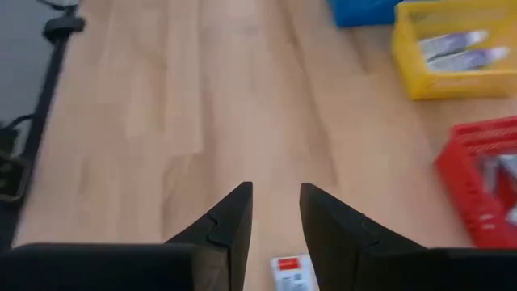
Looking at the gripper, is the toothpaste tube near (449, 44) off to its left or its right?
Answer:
I'd say right.
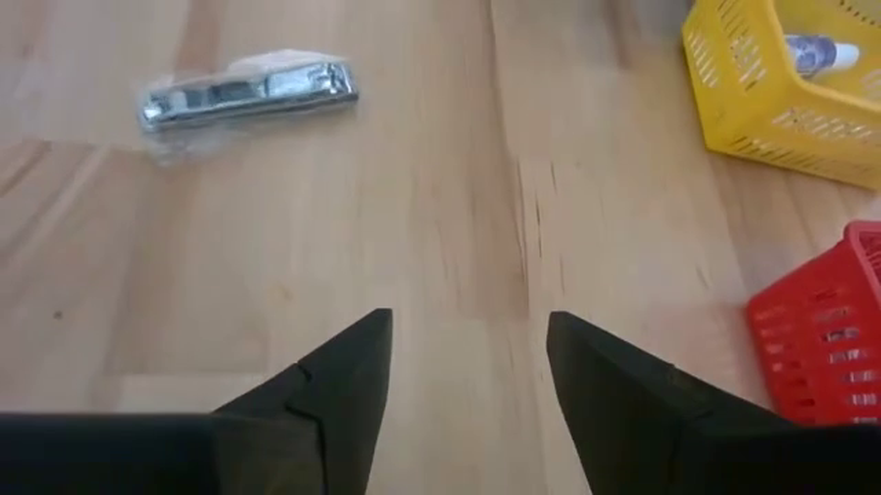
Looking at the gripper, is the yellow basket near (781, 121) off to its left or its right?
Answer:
I'd say right.
